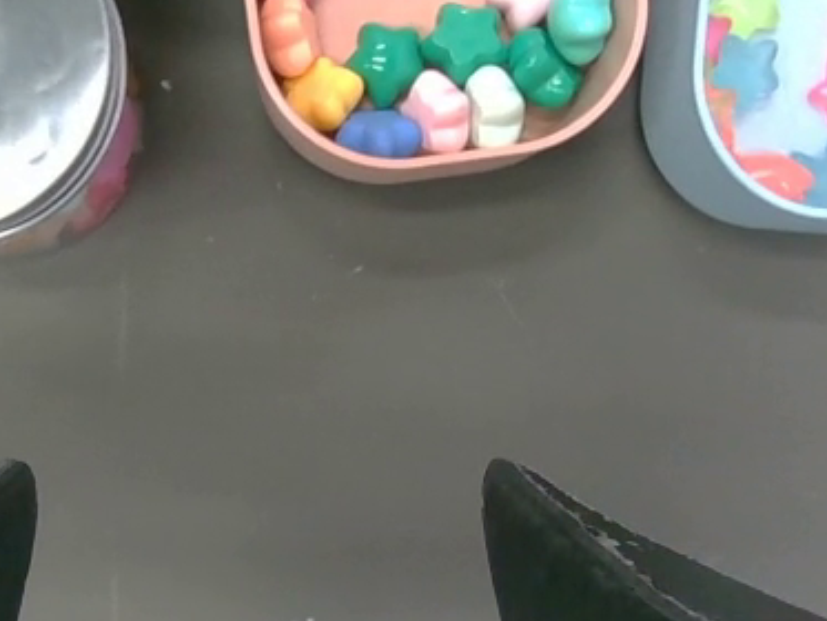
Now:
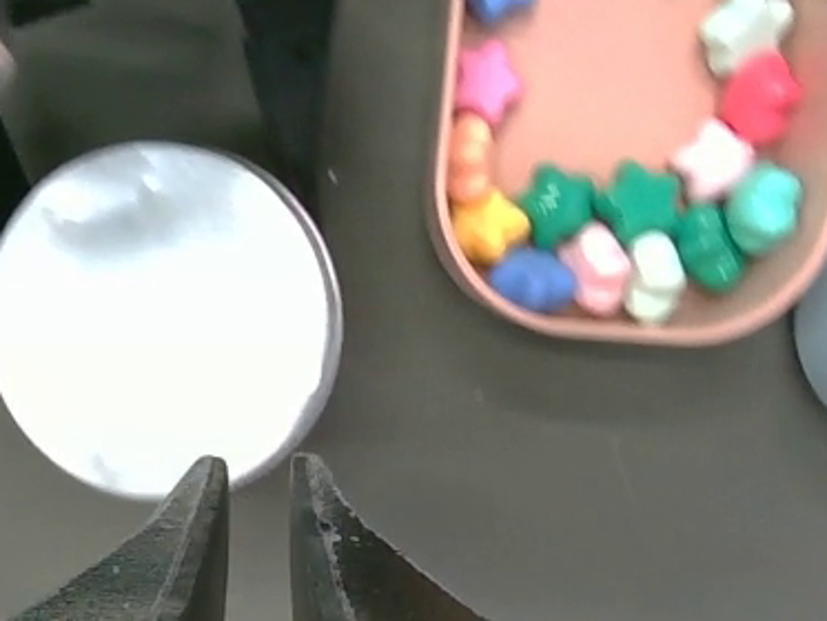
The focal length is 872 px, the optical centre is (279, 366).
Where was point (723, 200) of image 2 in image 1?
[544, 19]
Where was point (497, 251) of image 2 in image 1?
[337, 116]
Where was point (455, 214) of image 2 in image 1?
[285, 85]
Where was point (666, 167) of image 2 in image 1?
[484, 3]
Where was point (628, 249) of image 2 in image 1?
[463, 87]
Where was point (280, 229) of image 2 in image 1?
[91, 106]
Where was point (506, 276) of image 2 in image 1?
[350, 136]
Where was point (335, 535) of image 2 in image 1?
on the gripper
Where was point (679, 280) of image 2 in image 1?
[518, 105]
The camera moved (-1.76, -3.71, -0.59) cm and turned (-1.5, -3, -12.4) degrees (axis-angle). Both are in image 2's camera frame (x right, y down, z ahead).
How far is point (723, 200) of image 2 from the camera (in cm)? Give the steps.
Match in image 1: (544, 19)
Lens distortion: small
With the camera's turn undone = (544, 19) rotated by (1.5, 3, 12.4) degrees = (671, 58)
Shift in y = 58 − 200 = -142 px
Pixels from centre = 58 − 366 = -308 px
Depth = (focal length × move down − pixels from centre × move ahead) ÷ shift = (872 × (-3.71) − (-308) × (-0.59)) ÷ (-142) = (-3235.12 − 181.72) ÷ (-142) = -3416.84 ÷ (-142) = 24.1 cm
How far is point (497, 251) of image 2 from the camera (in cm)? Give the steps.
Match in image 1: (337, 116)
Lens distortion: small
With the camera's turn undone = (337, 116) rotated by (1.5, 3, 12.4) degrees = (439, 113)
Shift in y = 113 − 251 = -138 px
Pixels from centre = 113 − 366 = -253 px
Depth = (focal length × move down − pixels from centre × move ahead) ÷ shift = (872 × (-3.71) − (-253) × (-0.59)) ÷ (-138) = (-3235.12 − 149.27) ÷ (-138) = -3384.39 ÷ (-138) = 24.5 cm
